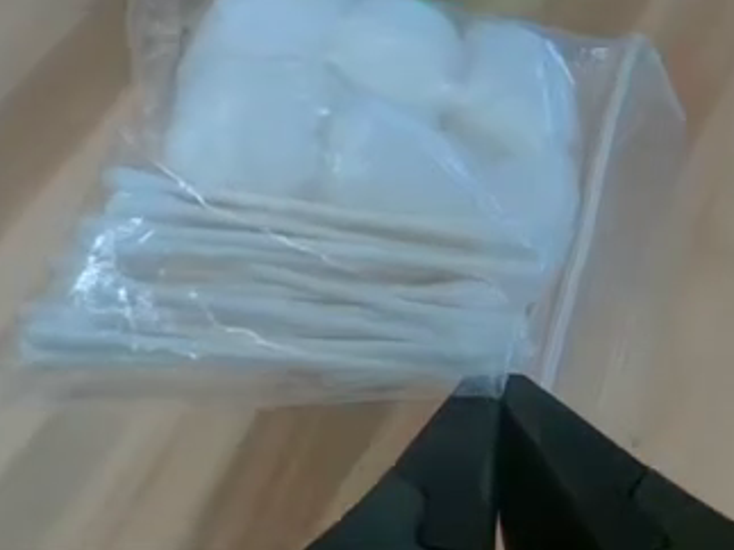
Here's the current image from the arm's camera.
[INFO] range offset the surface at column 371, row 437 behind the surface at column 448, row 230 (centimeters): 12.0
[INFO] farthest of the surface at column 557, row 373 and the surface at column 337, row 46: surface at column 557, row 373
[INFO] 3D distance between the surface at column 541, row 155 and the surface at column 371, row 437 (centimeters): 14.0
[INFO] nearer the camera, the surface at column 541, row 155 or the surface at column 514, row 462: surface at column 514, row 462
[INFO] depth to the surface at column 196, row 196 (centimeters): 11.9
